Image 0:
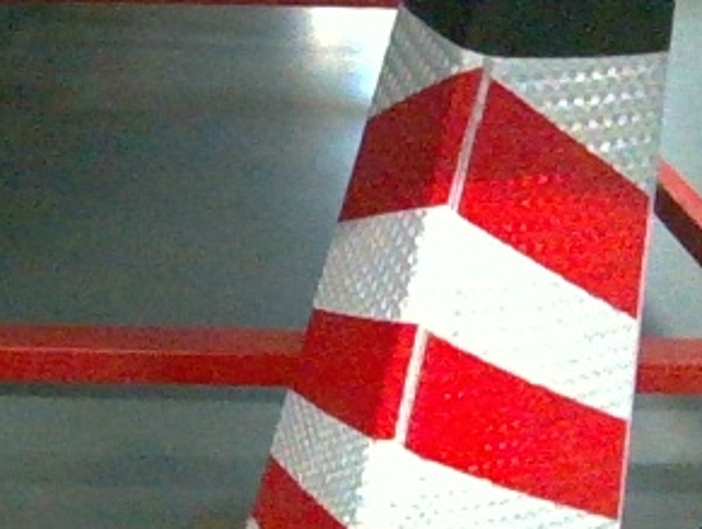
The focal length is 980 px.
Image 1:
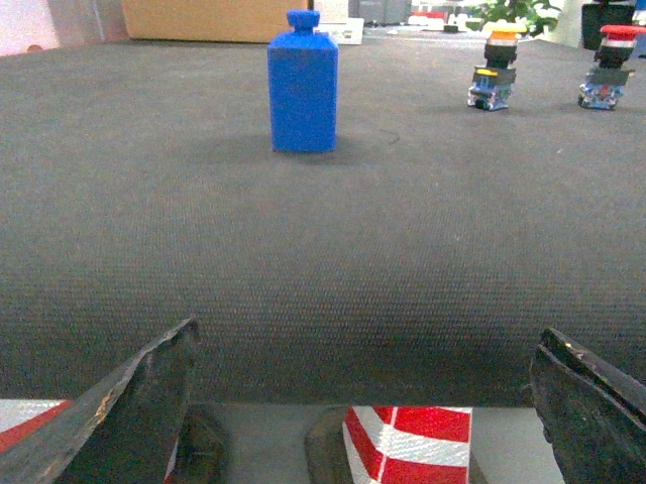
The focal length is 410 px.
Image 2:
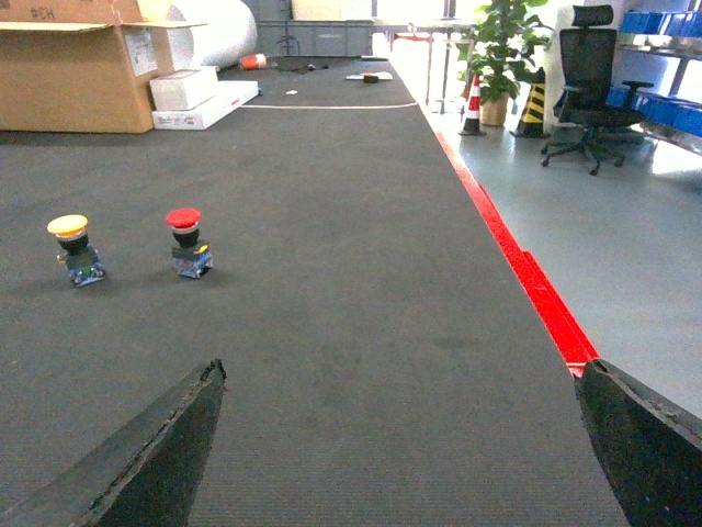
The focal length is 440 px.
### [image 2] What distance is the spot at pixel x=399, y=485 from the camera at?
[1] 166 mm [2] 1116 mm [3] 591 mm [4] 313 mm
[4]

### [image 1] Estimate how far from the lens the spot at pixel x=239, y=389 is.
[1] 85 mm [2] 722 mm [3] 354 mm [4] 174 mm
[4]

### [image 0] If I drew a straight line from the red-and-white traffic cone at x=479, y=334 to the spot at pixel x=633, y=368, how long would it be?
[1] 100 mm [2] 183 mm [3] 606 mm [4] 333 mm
[1]

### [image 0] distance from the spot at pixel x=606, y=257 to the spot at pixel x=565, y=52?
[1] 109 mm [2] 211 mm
[1]

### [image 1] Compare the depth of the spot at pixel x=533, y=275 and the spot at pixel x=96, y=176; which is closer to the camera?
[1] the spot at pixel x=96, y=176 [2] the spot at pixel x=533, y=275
[2]

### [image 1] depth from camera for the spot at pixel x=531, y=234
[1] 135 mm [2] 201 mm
[2]

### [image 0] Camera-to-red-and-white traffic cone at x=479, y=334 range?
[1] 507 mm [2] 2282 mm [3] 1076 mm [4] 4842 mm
[1]

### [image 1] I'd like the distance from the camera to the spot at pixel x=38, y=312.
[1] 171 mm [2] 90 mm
[1]

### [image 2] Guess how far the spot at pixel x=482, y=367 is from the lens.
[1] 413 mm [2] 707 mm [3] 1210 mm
[1]

